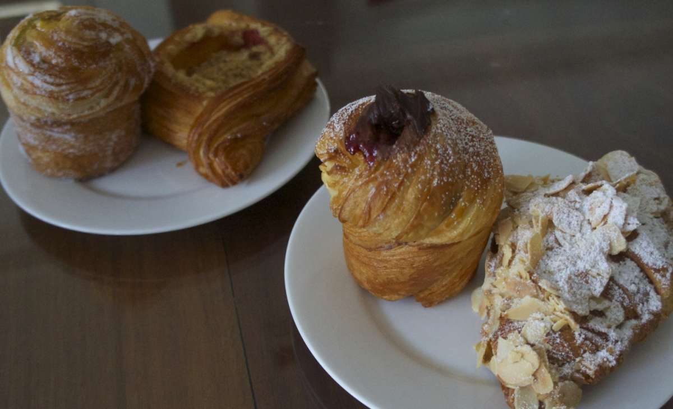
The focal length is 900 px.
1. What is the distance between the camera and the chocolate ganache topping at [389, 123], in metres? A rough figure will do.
0.36 m.
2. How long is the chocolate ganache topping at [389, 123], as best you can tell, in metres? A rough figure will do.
0.04 m.
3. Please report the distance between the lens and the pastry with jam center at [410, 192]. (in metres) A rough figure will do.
0.36 m.
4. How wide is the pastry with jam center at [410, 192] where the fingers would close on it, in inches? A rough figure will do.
3 in.
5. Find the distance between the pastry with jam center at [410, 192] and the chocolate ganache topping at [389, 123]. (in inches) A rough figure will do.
1 in.
